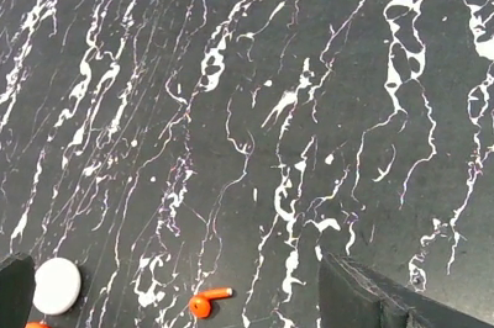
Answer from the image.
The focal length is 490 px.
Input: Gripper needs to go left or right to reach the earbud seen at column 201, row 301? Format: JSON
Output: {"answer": "right"}
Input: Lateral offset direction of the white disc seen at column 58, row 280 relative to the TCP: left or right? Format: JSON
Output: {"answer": "left"}
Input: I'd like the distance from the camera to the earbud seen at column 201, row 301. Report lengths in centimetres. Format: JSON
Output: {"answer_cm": 34.7}
